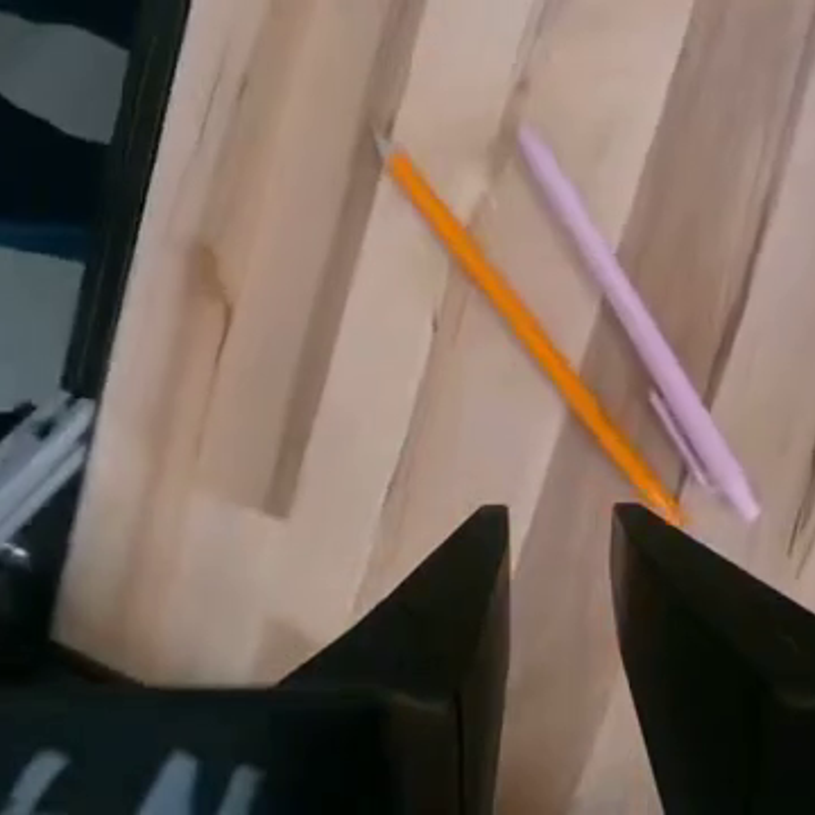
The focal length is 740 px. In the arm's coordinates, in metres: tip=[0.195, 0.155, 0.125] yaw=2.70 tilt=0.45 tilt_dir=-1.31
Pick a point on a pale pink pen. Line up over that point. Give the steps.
Pale pink pen: at (678, 406)
Spot straight below the gripper: (657, 460)
Offset right in the picture: about 0.007 m
Offset up in the picture: about 0.018 m
Picture right, in the arm's axes = (cos(yaw), sin(yaw)) = (cos(2.70), sin(2.70)) = (-0.904, 0.427)
Picture up, in the arm's axes = (-sin(yaw), cos(yaw)) = (-0.427, -0.904)
Move = offset right * picture right + offset up * picture up = 0.007 * (-0.904, 0.427) + 0.018 * (-0.427, -0.904) = (-0.014, -0.013) m
Goal = tip + move = (0.195, 0.155) + (-0.014, -0.013) = (0.181, 0.142) m
Distance to move = sqrt((-0.014)^2 + (-0.013)^2) = 0.019 m
Already lined up (within 0.02 m)? 0.019 < 0.02, so yes
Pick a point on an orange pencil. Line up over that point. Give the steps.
Orange pencil: at (406, 177)
Spot straight below the gripper: (657, 460)
Offset right in the picture: about -0.083 m
Offset up in the picture: about 0.097 m
Picture right, in the arm's axes = (cos(yaw), sin(yaw)) = (cos(2.70), sin(2.70)) = (-0.904, 0.427)
Picture up, in the arm's axes = (-sin(yaw), cos(yaw)) = (-0.427, -0.904)
Move = offset right * picture right + offset up * picture up = -0.083 * (-0.904, 0.427) + 0.097 * (-0.427, -0.904) = (0.034, -0.123) m
Goal = tip + move = (0.195, 0.155) + (0.034, -0.123) = (0.229, 0.032) m
Distance to move = sqrt(0.034^2 + (-0.123)^2) = 0.128 m
Already lined up (within 0.02 m)? 0.128 >= 0.02, so no
